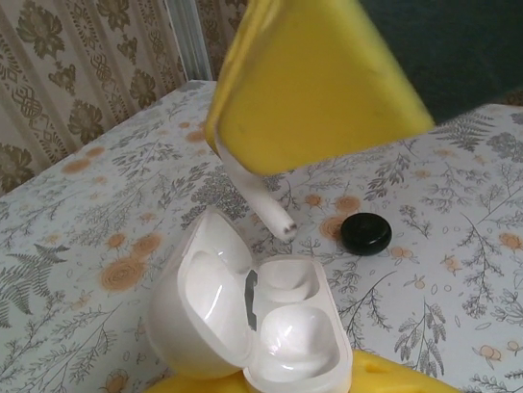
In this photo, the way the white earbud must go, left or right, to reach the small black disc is right.
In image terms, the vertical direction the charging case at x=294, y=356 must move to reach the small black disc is up.
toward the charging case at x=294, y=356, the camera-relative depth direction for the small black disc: closer
